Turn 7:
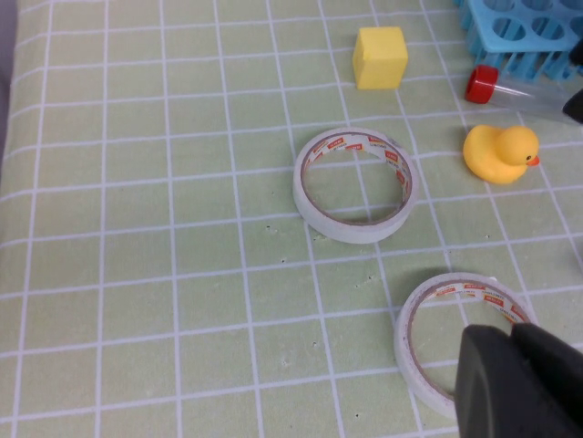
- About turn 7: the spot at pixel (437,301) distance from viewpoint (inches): 16.4
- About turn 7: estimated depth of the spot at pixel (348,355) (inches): 15.4
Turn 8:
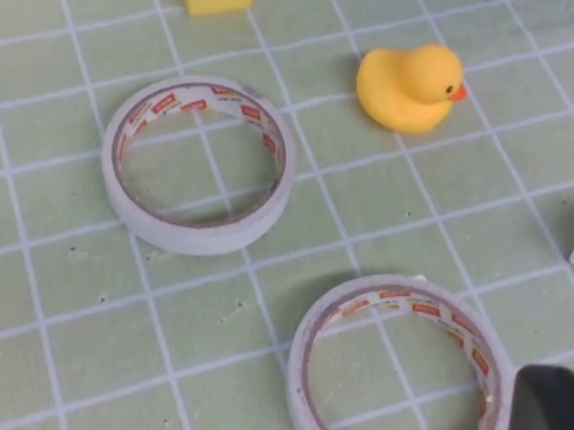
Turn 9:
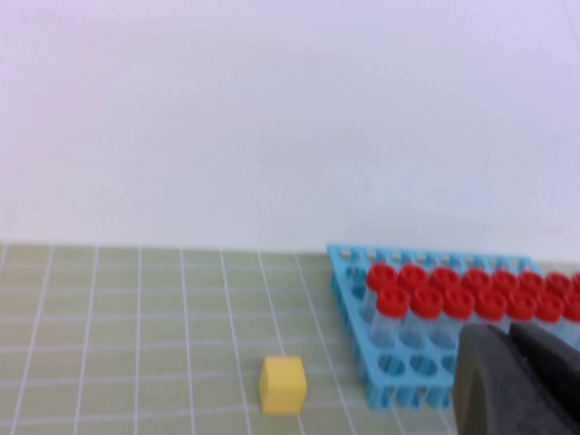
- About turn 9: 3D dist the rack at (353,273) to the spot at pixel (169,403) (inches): 10.5
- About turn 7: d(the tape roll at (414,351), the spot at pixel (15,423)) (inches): 10.6
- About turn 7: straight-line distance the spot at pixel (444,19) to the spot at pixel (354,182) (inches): 9.2
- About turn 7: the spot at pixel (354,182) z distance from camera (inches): 18.4
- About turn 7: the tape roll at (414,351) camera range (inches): 15.6
